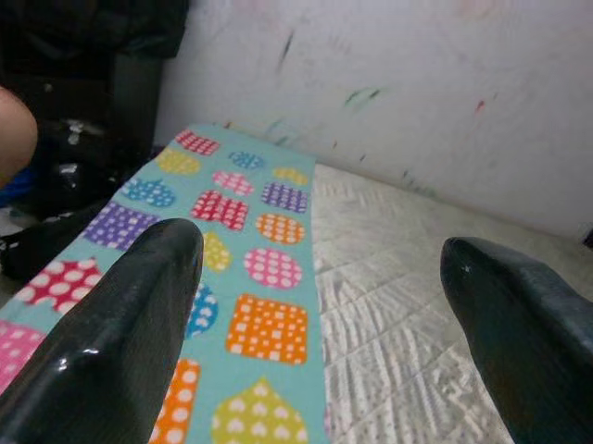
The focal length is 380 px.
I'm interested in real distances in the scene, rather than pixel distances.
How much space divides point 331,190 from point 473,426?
795 mm

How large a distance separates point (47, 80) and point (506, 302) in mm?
1197

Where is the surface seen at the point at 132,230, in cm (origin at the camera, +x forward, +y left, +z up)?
(75.2, 33.7, -2.0)

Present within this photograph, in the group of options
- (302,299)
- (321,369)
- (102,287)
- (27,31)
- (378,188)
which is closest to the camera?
(102,287)

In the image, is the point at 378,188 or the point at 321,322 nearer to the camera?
the point at 321,322

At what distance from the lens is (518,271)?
2.94 inches

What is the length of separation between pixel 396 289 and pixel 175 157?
0.685 meters

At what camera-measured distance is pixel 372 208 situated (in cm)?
122.7

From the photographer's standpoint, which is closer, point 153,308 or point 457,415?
point 153,308

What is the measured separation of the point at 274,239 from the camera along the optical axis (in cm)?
88.9

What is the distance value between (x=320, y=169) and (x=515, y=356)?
1.317 metres

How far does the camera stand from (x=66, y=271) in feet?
2.013

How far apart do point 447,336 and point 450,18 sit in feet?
3.432

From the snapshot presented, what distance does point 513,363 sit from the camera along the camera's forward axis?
0.070 metres

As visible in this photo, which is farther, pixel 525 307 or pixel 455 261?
pixel 455 261

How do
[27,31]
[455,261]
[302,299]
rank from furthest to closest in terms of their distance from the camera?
[27,31], [302,299], [455,261]

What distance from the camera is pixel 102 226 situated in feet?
2.401

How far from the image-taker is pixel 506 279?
2.92 inches

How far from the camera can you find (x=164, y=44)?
99.4cm

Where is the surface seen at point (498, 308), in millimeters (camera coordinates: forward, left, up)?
(75, -40, -18)

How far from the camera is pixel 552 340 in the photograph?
61 millimetres

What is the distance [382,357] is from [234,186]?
1.958 ft

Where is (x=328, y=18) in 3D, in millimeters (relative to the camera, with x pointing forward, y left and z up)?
(1245, -93, 677)
